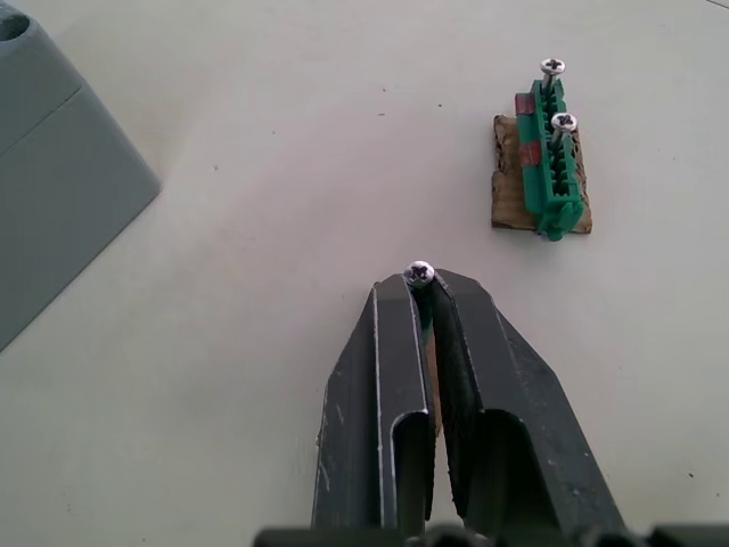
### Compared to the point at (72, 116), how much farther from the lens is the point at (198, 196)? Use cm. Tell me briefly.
Just about 3.6cm.

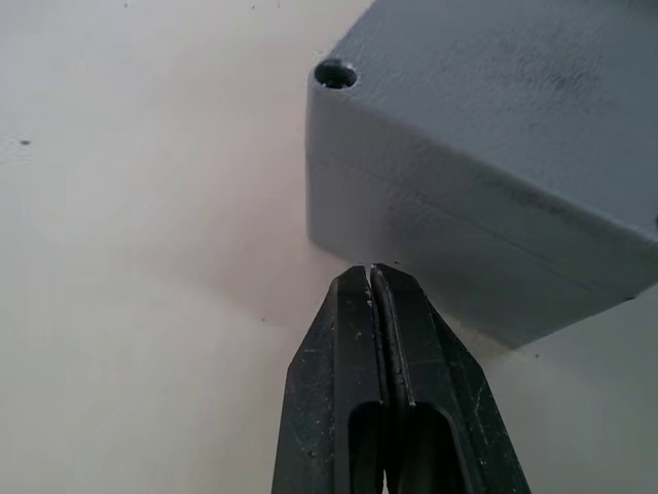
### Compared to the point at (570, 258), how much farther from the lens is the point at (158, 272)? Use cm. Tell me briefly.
Just about 4.0cm.

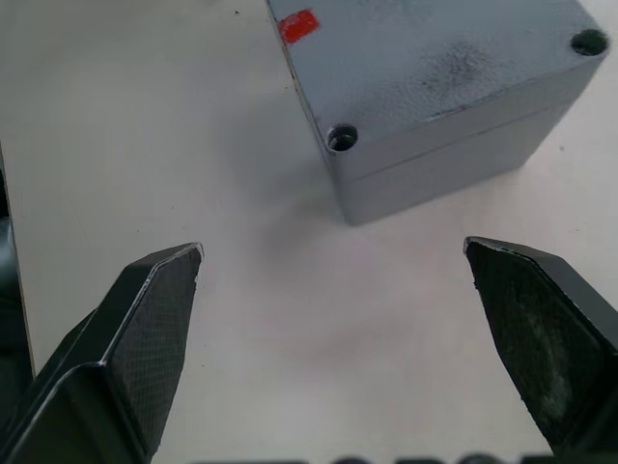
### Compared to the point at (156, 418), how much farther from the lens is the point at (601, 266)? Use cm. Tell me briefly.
Just about 5.5cm.

